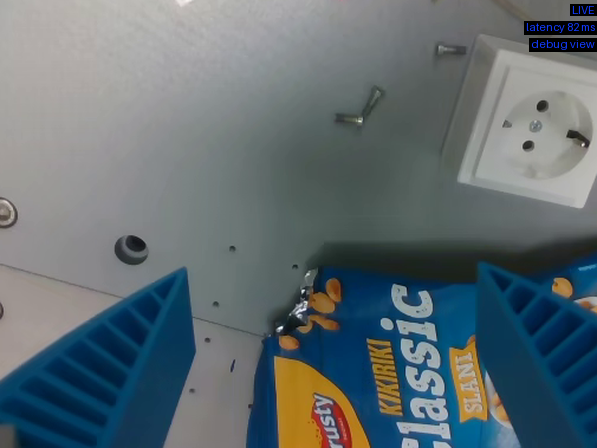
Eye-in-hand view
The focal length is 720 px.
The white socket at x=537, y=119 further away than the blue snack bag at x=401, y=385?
no
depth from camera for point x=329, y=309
13.0 inches
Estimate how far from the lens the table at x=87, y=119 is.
13.0 inches
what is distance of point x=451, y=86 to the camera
12.6 inches
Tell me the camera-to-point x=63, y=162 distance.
13.3 inches
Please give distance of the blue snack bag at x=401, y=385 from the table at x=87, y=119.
7.6 inches
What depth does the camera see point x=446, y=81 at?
12.5 inches
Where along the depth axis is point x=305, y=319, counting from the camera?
13.6 inches
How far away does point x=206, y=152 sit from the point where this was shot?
13.2 inches
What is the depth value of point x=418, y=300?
12.7 inches
